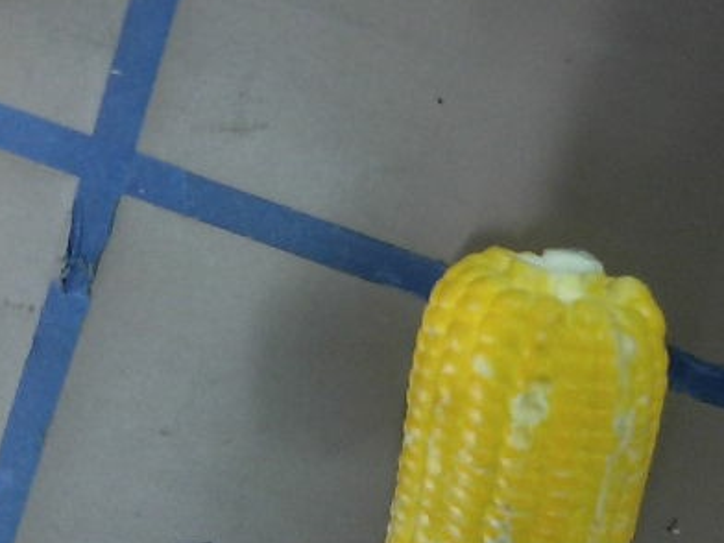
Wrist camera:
1. Can you tell how far the spot at (x=399, y=313) is from the camera?
approximately 20.3 cm
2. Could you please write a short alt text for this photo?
A yellow corn cob resting on a grey surface marked with crossing blue tape.
3. What distance is there between the corn at pixel (x=529, y=473) and the spot at (x=71, y=540)?
approximately 12.7 cm
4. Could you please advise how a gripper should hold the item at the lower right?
Gently, across its sides.
5. Of the two, the spot at (x=217, y=342) and the spot at (x=575, y=361), which one is farther back?
the spot at (x=217, y=342)
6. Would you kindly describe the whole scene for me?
A yellow ear of corn with some whitish patches lies on a dull grey surface, partly cut off by the bottom of the photo. Strips of blue tape cross at the upper left, and one of them passes beneath the corn.
